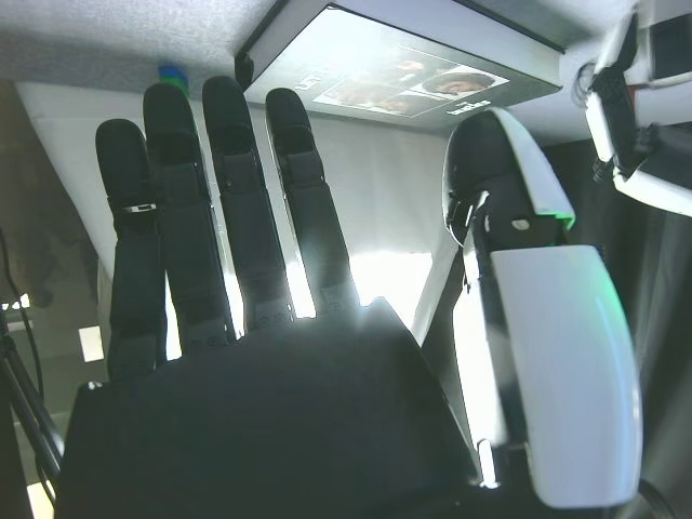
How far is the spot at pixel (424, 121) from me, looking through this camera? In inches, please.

The spot at pixel (424, 121) sits about 10.9 in away.

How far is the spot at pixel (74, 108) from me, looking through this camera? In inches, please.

The spot at pixel (74, 108) sits about 7.9 in away.

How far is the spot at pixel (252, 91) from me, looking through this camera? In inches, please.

The spot at pixel (252, 91) sits about 7.6 in away.

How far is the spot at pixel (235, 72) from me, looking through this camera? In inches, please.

The spot at pixel (235, 72) sits about 8.1 in away.

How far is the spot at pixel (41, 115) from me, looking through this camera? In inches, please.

The spot at pixel (41, 115) sits about 7.6 in away.

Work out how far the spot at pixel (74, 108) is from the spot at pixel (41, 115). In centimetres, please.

Roughly 1.8 cm.

